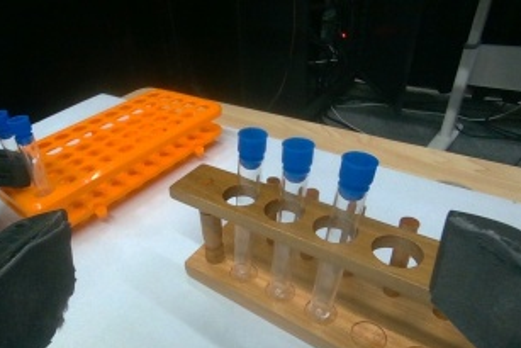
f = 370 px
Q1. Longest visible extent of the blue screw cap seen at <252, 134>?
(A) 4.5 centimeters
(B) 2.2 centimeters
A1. (B)

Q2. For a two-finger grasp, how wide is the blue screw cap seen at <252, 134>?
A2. 1.5 centimeters

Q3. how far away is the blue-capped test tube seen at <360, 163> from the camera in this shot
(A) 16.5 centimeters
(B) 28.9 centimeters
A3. (A)

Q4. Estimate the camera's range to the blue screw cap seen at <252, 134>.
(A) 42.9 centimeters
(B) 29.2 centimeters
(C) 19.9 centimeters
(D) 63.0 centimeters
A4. (C)

